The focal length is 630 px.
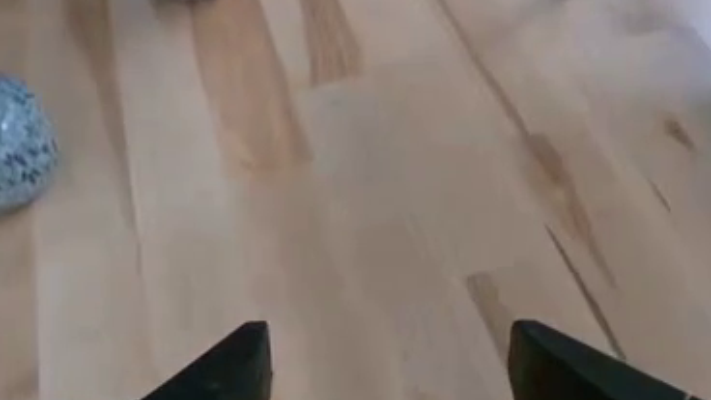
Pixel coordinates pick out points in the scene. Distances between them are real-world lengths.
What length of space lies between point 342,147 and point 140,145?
10.1 centimetres

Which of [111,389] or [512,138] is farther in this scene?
[512,138]

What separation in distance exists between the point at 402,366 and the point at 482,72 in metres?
0.168

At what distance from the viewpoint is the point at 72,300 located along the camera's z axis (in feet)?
0.862

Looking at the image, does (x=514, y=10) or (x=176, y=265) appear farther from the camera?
(x=514, y=10)

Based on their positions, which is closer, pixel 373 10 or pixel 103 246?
pixel 103 246

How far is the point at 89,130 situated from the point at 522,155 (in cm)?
21.5

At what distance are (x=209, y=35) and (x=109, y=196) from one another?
11.6 centimetres

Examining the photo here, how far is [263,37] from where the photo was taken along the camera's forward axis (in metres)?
0.357

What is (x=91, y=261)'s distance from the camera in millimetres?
274

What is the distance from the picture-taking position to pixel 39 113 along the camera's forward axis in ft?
0.935

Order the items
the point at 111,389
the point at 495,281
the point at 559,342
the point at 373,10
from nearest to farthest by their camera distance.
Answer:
1. the point at 559,342
2. the point at 111,389
3. the point at 495,281
4. the point at 373,10

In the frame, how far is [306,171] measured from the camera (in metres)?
0.300

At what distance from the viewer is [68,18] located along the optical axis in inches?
14.69

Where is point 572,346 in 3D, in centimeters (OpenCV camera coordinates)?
(3.3, 2.2, 9.4)

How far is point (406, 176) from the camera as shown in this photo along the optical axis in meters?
0.296

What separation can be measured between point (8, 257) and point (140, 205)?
0.062 meters

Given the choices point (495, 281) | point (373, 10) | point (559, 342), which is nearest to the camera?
point (559, 342)

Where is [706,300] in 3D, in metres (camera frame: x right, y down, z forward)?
(0.143, 0.041, 0.254)

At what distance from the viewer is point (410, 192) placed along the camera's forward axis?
29.1 cm

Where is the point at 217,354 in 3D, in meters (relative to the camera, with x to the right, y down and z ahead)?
(-0.020, 0.022, 0.089)

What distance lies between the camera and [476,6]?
0.366 m

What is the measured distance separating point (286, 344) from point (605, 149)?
0.176 m
